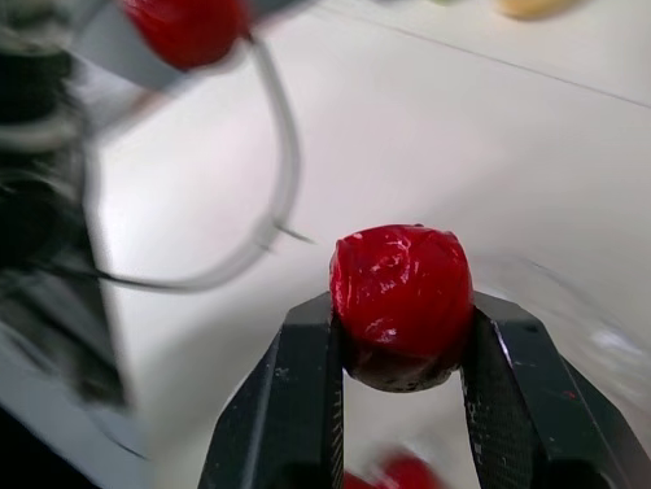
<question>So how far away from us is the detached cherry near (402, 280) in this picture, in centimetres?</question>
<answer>8cm</answer>
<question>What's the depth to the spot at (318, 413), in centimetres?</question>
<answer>6cm</answer>
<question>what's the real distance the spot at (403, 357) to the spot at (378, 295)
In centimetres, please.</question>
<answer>1cm</answer>
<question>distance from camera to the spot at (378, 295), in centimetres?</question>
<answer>8cm</answer>
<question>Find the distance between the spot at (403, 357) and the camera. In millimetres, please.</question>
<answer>77mm</answer>
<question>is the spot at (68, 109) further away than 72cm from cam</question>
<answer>No</answer>
